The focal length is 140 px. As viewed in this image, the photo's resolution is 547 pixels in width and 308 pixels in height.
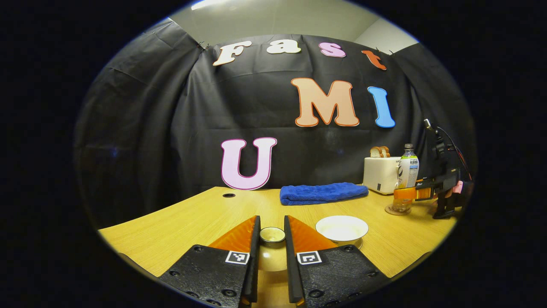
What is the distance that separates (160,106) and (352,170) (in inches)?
44.71

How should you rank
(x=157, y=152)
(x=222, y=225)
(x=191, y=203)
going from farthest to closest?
1. (x=157, y=152)
2. (x=191, y=203)
3. (x=222, y=225)

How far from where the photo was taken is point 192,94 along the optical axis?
66.3 cm

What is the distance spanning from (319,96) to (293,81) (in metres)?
0.180

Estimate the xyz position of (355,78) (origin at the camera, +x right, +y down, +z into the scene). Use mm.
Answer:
(544, -583, 622)

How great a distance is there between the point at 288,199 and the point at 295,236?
36.8 cm

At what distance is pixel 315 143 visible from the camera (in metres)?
0.663

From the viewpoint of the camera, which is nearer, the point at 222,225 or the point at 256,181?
the point at 222,225

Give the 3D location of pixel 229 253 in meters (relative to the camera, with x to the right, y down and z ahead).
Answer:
(-0.027, 0.068, 0.063)

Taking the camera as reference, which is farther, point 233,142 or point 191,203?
point 233,142

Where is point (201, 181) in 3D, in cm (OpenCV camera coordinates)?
(-39.0, 15.1, 67.7)

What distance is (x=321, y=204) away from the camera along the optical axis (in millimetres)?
415

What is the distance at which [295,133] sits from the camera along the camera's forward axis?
67.3cm

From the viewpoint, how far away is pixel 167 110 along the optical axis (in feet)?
1.861

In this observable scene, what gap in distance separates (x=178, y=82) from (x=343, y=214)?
1.109 metres

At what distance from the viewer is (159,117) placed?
0.531m

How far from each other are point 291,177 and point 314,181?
0.122m

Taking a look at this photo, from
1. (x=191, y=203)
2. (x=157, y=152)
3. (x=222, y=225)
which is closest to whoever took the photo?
(x=222, y=225)

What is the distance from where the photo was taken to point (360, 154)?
637mm

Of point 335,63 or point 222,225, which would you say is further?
point 335,63

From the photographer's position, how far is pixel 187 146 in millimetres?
645

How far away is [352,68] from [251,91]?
0.720 m

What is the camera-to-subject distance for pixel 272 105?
68.3 cm
